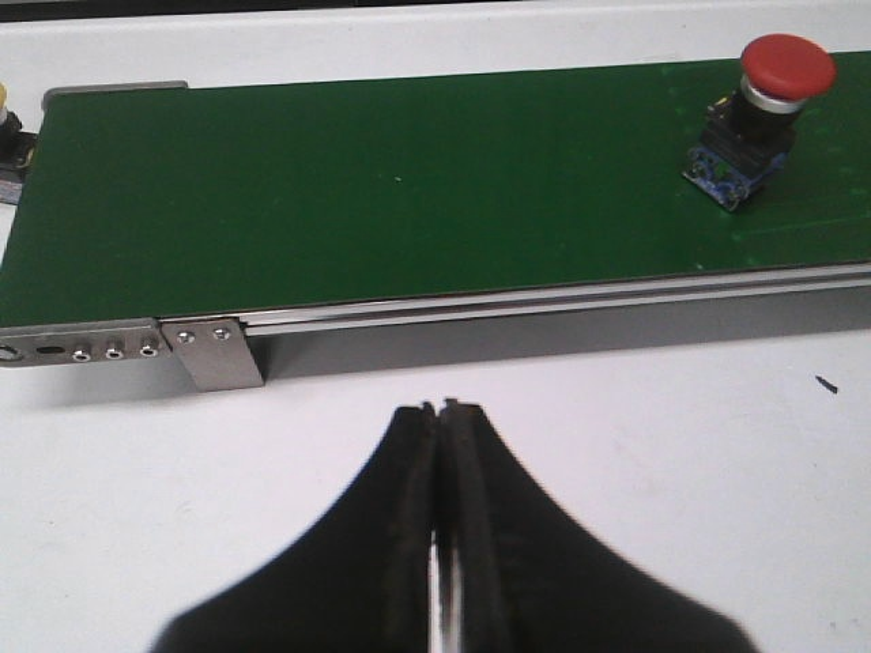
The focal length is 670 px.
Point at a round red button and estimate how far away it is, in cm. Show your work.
Location: (787, 67)
Edge pixels: (743, 67), (834, 67)
Size in the image = 834 - 743 = 91 px
True size ≈ 3.7 cm
Depth = focal length * true size / size in the image = 670 * 3.7 / 91 = 27.2 cm
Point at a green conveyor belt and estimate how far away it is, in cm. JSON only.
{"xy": [210, 200], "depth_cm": 33.3}
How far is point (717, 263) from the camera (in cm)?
31.8
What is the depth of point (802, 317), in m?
0.386
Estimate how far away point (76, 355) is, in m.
0.299
